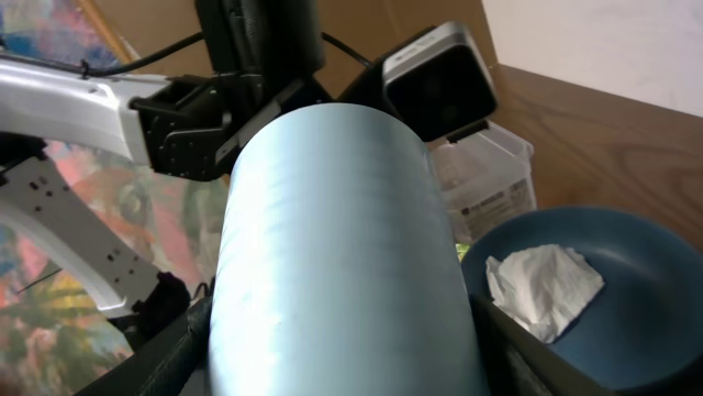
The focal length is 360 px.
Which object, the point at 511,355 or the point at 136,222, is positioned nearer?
the point at 511,355

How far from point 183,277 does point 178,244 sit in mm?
126

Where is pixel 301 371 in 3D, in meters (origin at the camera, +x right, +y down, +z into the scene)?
(-0.008, 0.031, 0.063)

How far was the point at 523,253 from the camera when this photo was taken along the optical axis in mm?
376

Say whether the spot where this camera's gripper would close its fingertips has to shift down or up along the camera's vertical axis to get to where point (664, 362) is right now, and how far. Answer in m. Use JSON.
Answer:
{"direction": "down", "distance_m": 0.088}

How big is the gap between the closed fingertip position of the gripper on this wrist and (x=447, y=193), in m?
0.357

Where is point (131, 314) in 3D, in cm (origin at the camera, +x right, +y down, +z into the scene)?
(-26.0, 14.2, 42.4)

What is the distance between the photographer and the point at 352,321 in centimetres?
6.8

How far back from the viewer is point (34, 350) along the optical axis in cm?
121.4

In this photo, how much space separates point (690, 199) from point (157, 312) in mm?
635

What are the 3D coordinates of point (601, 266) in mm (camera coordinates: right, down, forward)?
(257, 72, 358)

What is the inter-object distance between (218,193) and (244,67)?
2.907 feet

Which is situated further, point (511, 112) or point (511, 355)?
point (511, 112)

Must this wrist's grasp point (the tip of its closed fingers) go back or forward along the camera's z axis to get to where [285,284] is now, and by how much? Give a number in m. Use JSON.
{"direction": "back", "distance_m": 0.022}

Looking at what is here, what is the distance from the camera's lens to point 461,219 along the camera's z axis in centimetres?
44.5

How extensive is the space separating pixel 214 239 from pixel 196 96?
94.6cm

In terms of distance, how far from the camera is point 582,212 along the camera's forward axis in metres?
0.373

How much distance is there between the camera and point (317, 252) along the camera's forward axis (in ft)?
0.248

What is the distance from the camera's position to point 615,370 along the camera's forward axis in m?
0.284

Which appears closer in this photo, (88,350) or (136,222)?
(136,222)

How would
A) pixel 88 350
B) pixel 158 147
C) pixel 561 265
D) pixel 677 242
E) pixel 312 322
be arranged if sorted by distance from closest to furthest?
pixel 312 322
pixel 158 147
pixel 677 242
pixel 561 265
pixel 88 350

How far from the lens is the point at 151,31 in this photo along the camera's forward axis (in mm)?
811

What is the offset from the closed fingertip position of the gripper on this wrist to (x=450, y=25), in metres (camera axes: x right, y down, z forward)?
(0.046, -0.110, 0.063)

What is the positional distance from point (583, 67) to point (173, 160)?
0.677m

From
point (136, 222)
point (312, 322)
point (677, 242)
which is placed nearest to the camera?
point (312, 322)

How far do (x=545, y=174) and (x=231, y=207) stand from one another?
523 millimetres

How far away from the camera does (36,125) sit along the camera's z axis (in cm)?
26.7
